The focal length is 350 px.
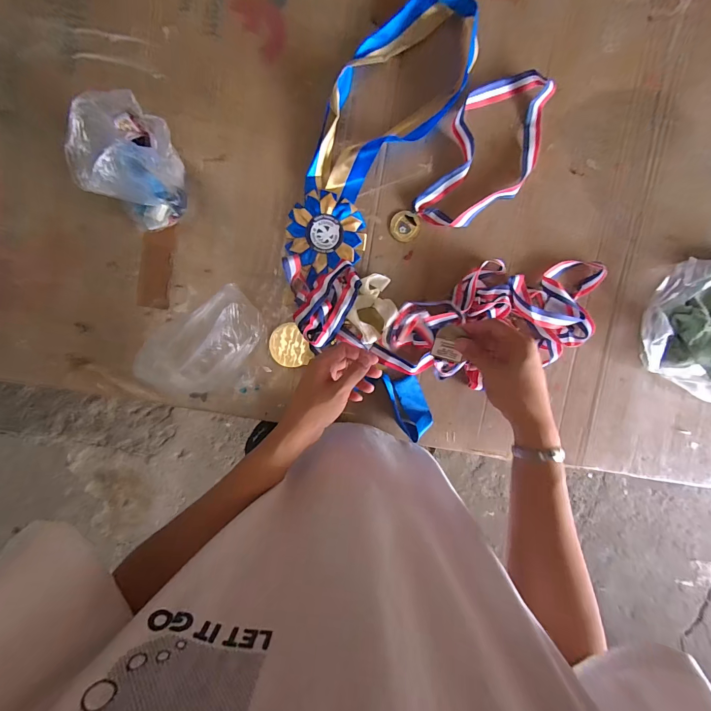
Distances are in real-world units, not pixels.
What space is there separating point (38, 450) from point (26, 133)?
1.297 meters

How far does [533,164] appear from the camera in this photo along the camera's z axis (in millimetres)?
557

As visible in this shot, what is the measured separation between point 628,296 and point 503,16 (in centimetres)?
48.8

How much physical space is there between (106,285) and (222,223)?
0.701 feet

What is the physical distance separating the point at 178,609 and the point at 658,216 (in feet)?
2.647

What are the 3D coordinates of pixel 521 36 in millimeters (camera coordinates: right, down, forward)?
(263, -506, 560)

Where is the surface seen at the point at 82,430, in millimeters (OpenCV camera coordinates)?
(-1036, 284, 1342)

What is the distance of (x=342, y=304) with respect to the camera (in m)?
0.558

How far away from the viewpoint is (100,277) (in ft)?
1.864

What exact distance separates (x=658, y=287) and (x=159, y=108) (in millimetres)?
848

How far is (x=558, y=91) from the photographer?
22.34 inches

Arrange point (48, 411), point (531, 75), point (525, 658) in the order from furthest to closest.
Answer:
point (48, 411) > point (531, 75) > point (525, 658)

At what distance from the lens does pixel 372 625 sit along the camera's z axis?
229mm

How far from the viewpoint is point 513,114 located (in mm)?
564

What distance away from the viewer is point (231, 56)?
1.830ft

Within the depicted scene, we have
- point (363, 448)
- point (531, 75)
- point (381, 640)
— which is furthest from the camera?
point (531, 75)

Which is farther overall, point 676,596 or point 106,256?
point 676,596

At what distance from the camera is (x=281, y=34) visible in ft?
1.835

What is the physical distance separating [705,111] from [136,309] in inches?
39.10

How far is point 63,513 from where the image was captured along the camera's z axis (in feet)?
4.616

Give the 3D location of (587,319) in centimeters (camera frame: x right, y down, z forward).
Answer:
(38.1, -5.9, 58.0)

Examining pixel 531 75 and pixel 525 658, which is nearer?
pixel 525 658

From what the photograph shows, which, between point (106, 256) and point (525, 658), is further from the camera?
point (106, 256)
